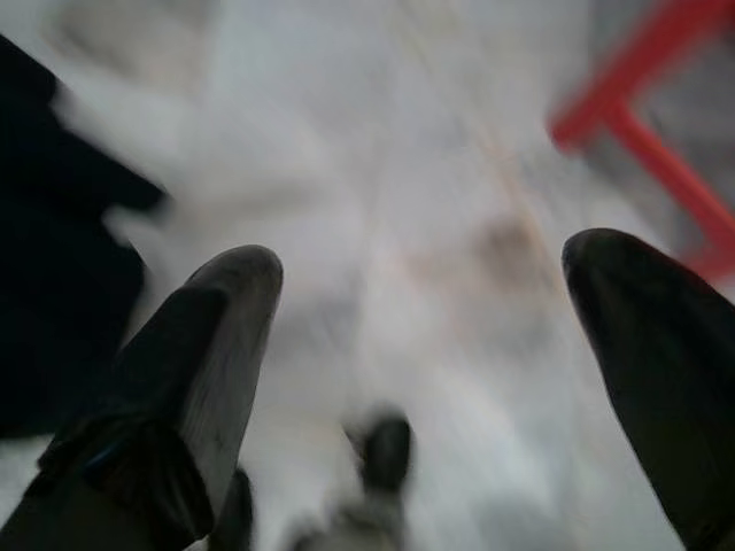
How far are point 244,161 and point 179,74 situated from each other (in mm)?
205

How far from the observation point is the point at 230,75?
0.809m

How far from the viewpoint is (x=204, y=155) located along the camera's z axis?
2.598ft

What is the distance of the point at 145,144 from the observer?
0.805m

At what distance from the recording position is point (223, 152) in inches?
31.10

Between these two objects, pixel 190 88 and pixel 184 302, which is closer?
pixel 184 302

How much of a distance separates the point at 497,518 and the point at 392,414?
193 millimetres

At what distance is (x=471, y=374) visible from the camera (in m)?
0.667

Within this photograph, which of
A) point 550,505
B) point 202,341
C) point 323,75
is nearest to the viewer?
point 202,341

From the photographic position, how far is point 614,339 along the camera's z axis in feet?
0.274

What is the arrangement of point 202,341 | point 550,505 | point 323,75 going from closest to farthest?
point 202,341 → point 550,505 → point 323,75

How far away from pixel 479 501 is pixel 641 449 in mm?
625

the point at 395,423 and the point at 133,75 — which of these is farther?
the point at 133,75

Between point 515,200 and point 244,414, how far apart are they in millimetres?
687

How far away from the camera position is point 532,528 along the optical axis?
2.027 feet

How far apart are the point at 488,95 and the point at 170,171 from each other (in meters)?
0.546

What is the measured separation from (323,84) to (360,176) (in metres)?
0.185

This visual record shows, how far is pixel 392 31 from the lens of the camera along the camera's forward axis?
79.5cm

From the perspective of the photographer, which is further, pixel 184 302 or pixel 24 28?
pixel 24 28

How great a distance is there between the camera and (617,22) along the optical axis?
31.10 inches

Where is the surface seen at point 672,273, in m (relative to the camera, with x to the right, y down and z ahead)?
(0.050, 0.001, 0.076)

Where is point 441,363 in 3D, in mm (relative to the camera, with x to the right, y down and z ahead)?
(106, 135, 674)

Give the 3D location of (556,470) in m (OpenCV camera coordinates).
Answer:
(0.255, 0.271, 0.630)
